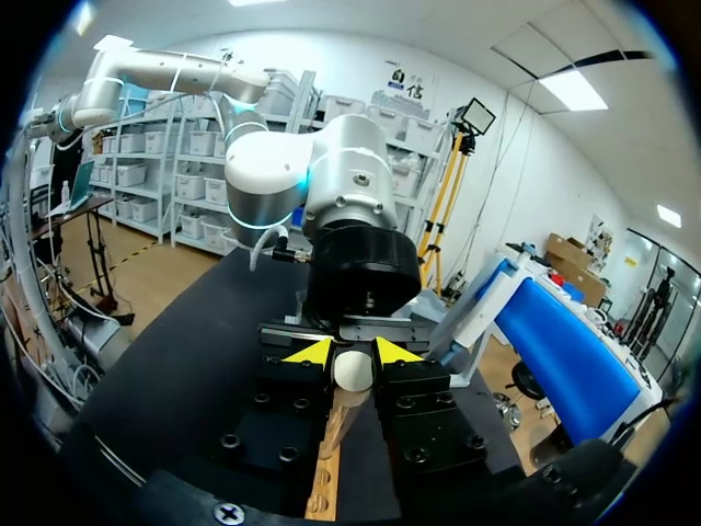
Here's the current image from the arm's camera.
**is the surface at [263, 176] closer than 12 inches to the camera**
Yes

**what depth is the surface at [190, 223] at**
About 73 inches

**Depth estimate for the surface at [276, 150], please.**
About 9 inches

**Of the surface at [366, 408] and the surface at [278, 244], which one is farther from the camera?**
The surface at [366, 408]

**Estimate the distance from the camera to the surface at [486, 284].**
About 11 inches

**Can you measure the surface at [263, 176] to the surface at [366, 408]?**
About 14 inches

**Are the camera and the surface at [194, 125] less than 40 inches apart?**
No

